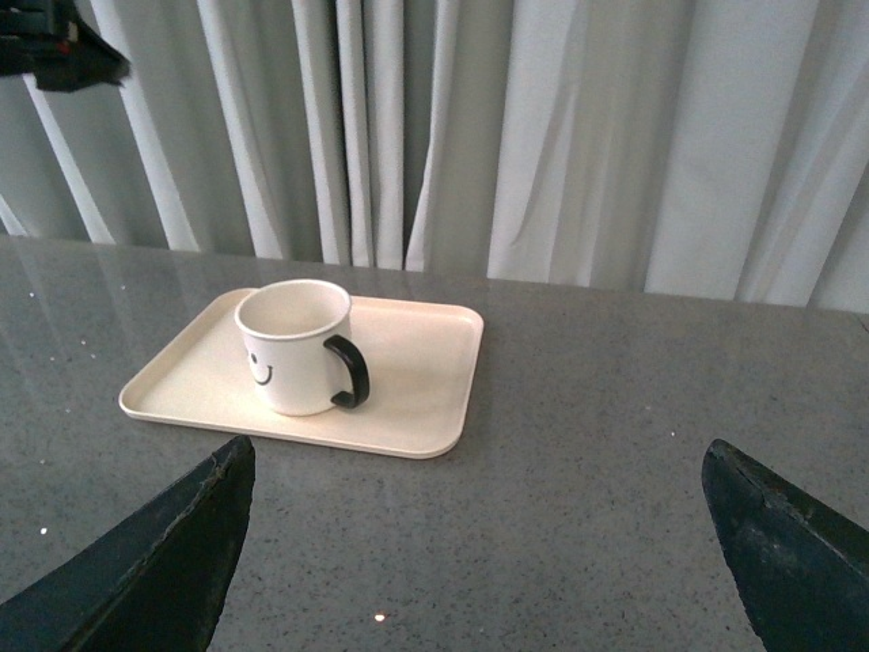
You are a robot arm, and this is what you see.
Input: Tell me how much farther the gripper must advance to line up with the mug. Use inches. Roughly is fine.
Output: approx. 14 inches
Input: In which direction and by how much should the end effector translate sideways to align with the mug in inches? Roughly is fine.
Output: left 5 inches
